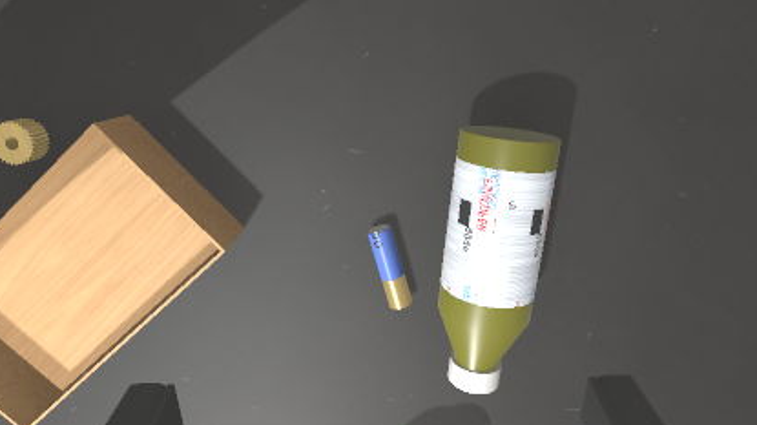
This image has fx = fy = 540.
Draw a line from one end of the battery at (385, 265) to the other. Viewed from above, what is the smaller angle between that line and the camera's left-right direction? around 74°
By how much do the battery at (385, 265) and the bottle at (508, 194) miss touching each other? around 18 millimeters
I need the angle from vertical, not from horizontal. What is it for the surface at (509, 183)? around 85°
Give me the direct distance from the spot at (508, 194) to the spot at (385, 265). around 89 millimeters
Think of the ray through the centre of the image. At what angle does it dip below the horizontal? around 73°
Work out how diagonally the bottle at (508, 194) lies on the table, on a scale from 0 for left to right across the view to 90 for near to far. around 85°
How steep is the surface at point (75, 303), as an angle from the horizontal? around 0°
